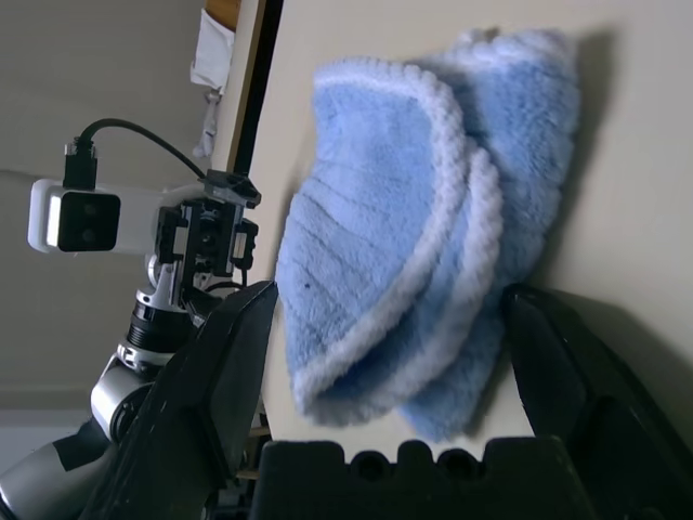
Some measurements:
Input: Tell me the distance from the viewpoint to the point at [230, 384].
Output: 0.085 metres
Input: Using depth, how far is the point at [432, 102] from the point at [467, 314]?
Output: 0.064 metres
Input: Compute the depth of the point at [518, 106] in camera coordinates.
Output: 0.116 metres
Input: I want to know how far the point at [556, 159] is from the camera.
Output: 0.115 metres
Input: Find the real distance, not the image one, between the point at [230, 384] and the point at [518, 106].
Output: 0.102 metres
